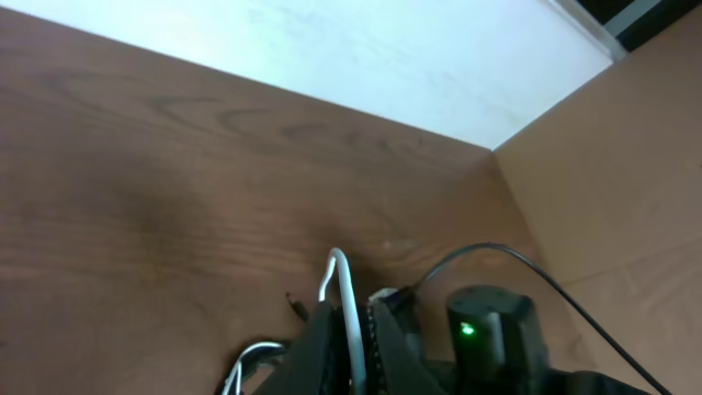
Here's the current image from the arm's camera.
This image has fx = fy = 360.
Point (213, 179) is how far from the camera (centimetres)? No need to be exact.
roughly 48 centimetres
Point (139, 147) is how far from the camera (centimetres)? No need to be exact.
roughly 44 centimetres
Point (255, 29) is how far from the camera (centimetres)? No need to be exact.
roughly 54 centimetres
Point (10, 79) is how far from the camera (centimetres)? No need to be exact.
roughly 40 centimetres
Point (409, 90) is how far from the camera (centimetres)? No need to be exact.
roughly 76 centimetres
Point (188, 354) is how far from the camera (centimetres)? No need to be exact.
roughly 36 centimetres
